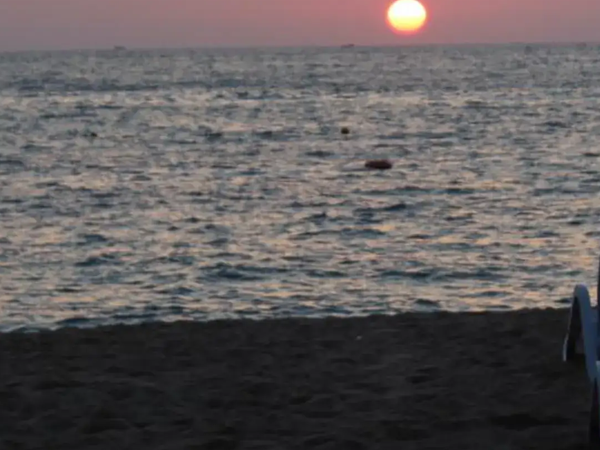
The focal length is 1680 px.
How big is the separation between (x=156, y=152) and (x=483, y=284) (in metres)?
32.8

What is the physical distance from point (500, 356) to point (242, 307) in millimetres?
10216

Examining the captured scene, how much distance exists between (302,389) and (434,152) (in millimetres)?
42441

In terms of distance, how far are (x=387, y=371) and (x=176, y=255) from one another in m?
16.1

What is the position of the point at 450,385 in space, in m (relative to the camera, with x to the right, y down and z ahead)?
(0.81, 0.86, 9.02)

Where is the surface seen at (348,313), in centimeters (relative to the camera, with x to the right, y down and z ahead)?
(51, 92, 1753)

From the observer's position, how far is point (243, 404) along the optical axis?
28.8 feet

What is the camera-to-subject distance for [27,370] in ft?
32.2

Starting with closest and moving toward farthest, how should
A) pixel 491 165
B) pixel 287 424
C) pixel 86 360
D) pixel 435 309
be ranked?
pixel 287 424 < pixel 86 360 < pixel 435 309 < pixel 491 165

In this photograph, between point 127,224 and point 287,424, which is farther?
point 127,224

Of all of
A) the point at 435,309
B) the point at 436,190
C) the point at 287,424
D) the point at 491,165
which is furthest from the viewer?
the point at 491,165

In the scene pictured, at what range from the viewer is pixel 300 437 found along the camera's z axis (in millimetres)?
8036

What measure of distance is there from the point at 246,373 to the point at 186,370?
385 millimetres

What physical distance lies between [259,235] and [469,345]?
18.2 metres

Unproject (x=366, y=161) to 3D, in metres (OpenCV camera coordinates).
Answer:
(1.88, -1.78, 47.28)

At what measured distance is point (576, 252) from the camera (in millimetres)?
24321

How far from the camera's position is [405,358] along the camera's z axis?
983 centimetres

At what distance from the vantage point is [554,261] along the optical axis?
23.6 meters

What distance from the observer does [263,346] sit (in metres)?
10.4

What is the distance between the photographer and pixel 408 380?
9198 mm

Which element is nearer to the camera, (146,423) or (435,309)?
(146,423)

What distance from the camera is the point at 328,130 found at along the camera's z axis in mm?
67015
